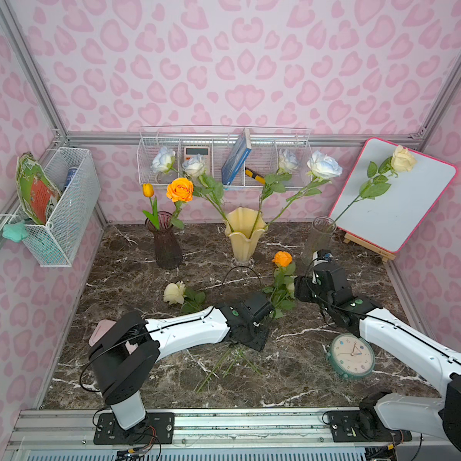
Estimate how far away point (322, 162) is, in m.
0.70
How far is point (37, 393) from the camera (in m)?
0.85
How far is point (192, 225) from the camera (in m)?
1.23
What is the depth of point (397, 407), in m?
0.59
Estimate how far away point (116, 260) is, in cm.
111.2
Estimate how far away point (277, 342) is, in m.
0.90
